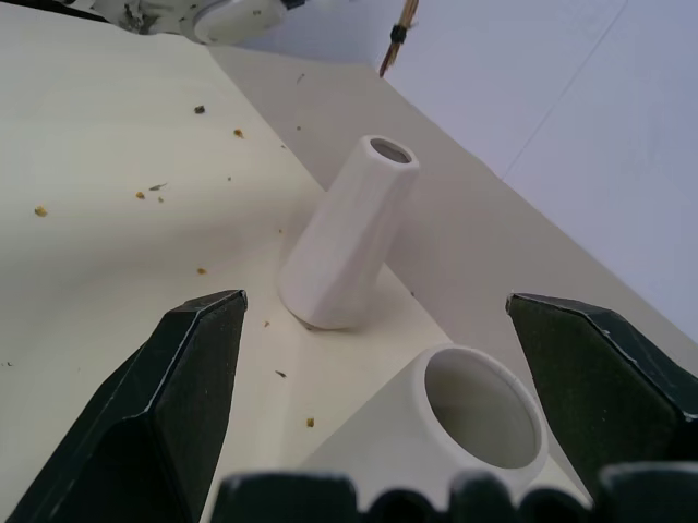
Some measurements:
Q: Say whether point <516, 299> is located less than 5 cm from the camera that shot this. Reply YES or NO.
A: NO
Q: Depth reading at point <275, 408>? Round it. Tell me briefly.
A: Roughly 28 cm from the viewpoint.
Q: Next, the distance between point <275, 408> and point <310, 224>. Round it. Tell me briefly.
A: Just about 13 cm.
